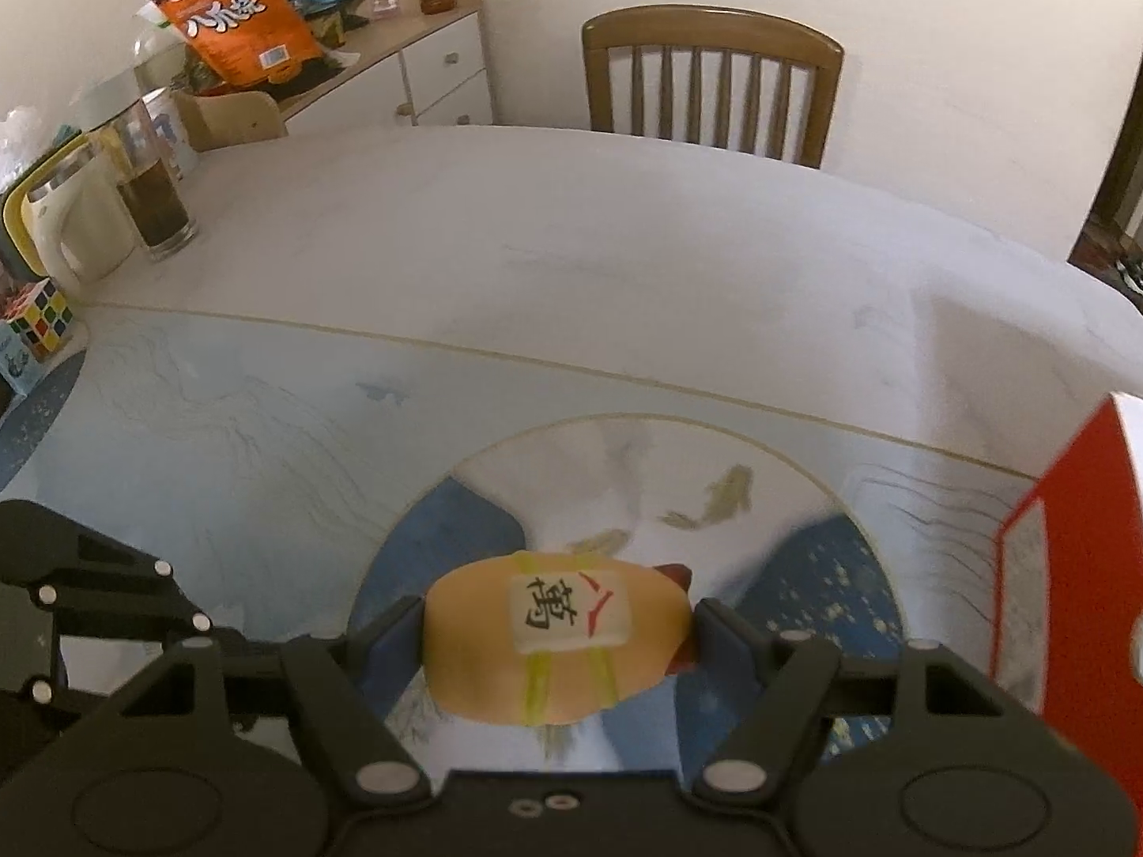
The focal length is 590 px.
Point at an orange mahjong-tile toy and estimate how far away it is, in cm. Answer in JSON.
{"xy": [557, 655], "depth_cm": 11.9}
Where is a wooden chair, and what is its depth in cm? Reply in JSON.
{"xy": [714, 31], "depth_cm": 77.9}
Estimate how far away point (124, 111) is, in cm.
33.4
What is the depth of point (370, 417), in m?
0.31
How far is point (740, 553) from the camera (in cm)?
25.3
